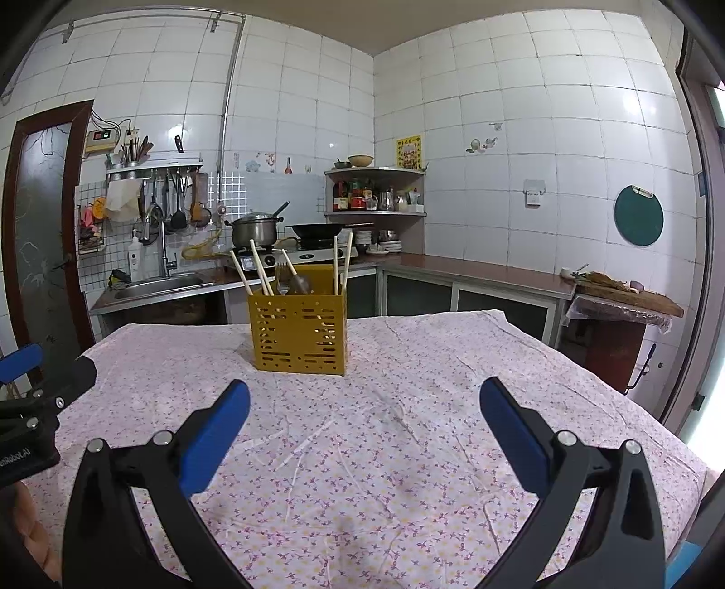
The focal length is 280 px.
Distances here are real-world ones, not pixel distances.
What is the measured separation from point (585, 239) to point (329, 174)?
1821 mm

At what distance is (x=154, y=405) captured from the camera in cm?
30.1

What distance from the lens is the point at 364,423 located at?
0.32 m

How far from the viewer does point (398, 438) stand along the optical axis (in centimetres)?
29.4

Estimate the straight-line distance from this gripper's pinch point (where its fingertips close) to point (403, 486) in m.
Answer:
0.18

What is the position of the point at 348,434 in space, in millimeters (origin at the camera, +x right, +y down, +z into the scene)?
(-17, 162, 303)

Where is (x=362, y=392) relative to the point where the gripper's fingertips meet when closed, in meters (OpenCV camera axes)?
(-0.002, 0.101, 0.262)

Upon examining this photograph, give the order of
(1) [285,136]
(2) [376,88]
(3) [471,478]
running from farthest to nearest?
1. (2) [376,88]
2. (1) [285,136]
3. (3) [471,478]

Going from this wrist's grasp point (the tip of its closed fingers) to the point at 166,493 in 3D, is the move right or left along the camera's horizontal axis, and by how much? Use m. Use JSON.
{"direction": "left", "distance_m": 0.048}

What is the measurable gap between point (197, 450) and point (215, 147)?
6.056 ft

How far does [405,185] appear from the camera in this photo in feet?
6.70

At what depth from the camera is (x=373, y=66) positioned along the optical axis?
202.7 cm

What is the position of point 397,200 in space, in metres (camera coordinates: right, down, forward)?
(0.247, -0.704, 1.946)

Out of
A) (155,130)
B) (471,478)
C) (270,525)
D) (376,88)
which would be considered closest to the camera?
(270,525)

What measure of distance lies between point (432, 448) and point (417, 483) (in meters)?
0.06

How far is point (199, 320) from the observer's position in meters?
1.10

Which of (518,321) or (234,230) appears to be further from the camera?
(234,230)

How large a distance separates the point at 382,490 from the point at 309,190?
200.1 cm

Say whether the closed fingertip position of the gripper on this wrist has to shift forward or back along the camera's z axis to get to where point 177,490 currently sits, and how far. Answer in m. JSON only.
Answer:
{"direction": "back", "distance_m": 0.085}

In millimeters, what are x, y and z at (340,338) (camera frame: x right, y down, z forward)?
(-36, 64, 428)

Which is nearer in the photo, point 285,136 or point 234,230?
point 234,230

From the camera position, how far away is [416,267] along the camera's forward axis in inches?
58.96

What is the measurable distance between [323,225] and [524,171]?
1314mm

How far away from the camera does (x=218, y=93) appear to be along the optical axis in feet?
4.12

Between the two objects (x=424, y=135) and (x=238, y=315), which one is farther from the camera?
(x=424, y=135)

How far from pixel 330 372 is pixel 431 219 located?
1.81 m

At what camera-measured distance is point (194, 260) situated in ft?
4.64
